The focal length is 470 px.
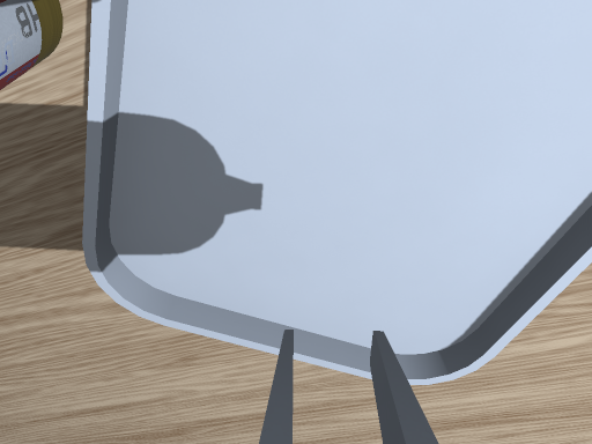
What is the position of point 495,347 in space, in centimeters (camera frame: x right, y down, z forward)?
(9.6, 6.1, 22.5)

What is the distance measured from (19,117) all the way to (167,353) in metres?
0.156

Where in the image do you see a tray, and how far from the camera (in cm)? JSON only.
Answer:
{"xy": [341, 171], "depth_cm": 18.8}

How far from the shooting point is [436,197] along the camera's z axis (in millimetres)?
192

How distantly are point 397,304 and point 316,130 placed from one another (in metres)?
0.105

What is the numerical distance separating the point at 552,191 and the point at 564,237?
0.025m

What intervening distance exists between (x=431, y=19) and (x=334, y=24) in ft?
0.102

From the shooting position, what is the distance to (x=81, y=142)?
0.631 ft

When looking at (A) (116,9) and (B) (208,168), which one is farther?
(B) (208,168)

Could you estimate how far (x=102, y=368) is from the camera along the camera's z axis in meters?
0.296

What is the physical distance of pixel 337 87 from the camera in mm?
166

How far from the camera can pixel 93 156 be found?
17.4cm

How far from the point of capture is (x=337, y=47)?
0.158 m

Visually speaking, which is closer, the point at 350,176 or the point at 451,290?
the point at 350,176

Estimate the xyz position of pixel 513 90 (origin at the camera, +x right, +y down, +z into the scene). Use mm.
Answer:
(76, -46, 162)

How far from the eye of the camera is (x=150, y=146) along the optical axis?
18.7 centimetres

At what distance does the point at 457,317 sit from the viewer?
0.776 feet
